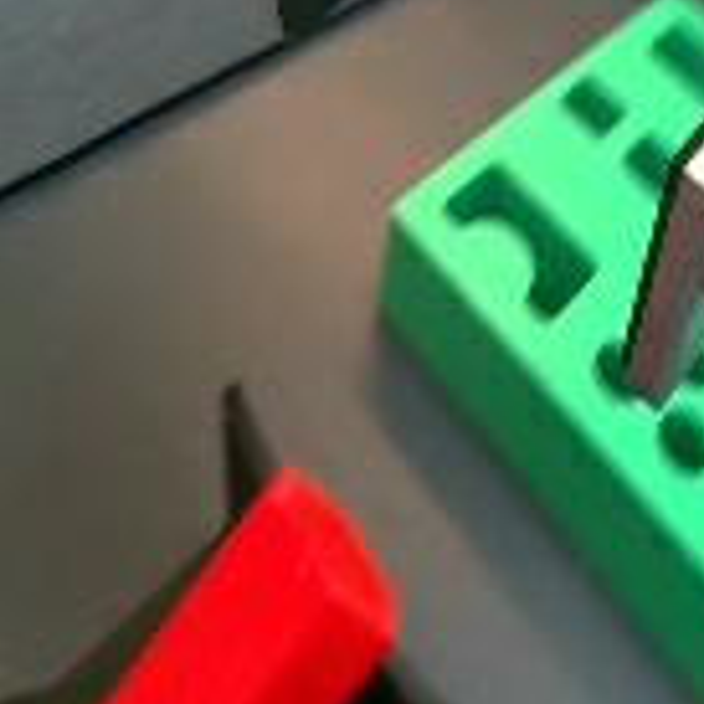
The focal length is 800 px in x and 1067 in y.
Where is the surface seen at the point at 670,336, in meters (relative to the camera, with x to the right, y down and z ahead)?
(0.048, -0.002, 0.117)

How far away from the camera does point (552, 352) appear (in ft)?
1.017

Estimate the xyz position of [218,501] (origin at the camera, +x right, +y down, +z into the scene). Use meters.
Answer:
(-0.052, 0.044, 0.325)

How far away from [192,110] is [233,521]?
19.0 centimetres

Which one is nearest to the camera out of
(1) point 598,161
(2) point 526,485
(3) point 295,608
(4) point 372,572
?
(3) point 295,608

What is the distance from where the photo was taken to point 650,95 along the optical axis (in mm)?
391

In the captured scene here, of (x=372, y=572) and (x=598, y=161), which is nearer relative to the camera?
(x=372, y=572)

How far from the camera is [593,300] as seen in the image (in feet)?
1.064

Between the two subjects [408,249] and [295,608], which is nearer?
[295,608]

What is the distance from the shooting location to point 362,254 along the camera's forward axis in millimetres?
391

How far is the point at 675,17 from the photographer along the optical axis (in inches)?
16.75

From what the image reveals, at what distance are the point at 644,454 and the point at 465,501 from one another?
77 mm

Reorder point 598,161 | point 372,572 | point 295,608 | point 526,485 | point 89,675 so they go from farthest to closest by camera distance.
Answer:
1. point 598,161
2. point 526,485
3. point 89,675
4. point 372,572
5. point 295,608

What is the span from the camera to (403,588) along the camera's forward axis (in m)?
0.315

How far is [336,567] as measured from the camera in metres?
0.213

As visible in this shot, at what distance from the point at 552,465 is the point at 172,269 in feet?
0.599

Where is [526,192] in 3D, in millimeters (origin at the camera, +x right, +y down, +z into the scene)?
(78, -54, 351)

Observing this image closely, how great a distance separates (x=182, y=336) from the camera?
35.9 cm

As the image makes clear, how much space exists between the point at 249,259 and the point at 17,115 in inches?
4.56

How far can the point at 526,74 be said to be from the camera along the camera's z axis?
18.36 inches

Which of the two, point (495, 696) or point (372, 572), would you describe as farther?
point (495, 696)

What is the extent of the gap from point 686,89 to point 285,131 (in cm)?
21.0

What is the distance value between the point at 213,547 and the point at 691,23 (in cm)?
33.0
